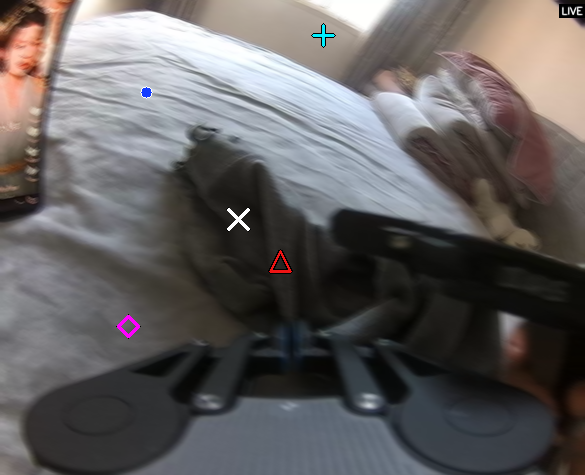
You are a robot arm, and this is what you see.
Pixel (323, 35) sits sixty-nine inches from the camera.
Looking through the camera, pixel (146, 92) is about eleven inches away.
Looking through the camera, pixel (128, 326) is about five inches away.
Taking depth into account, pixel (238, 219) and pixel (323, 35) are ninety-seven inches apart.
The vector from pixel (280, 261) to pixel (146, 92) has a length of thirteen inches.
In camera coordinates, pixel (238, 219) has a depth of six inches.
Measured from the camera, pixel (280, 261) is six inches away.
